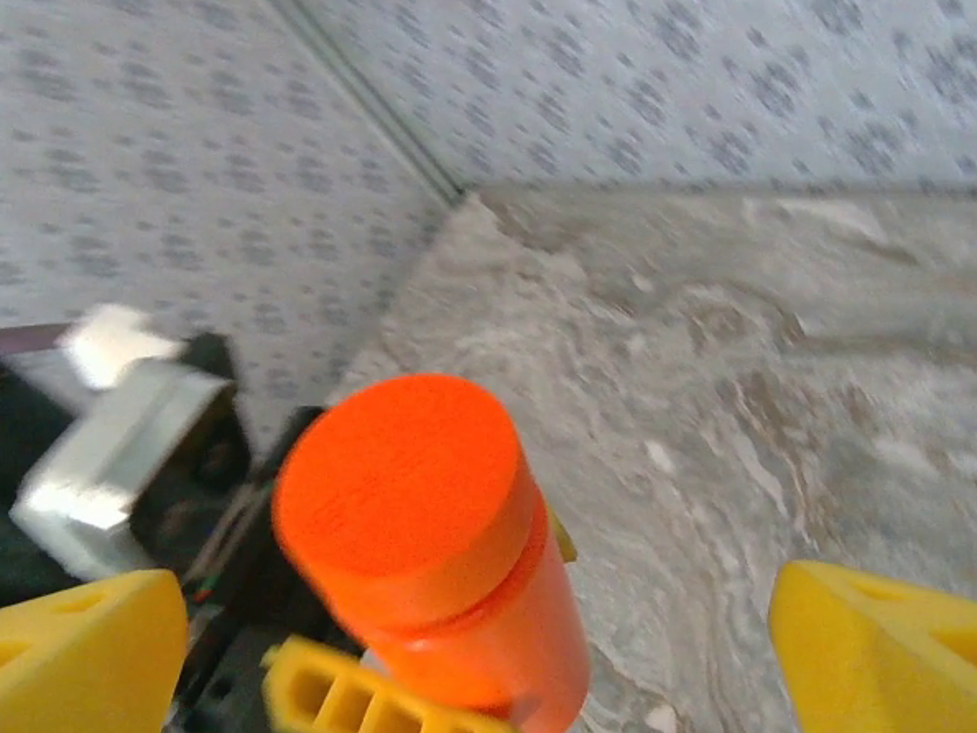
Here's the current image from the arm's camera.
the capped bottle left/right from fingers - 0.7cm to the left
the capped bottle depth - 11.2cm
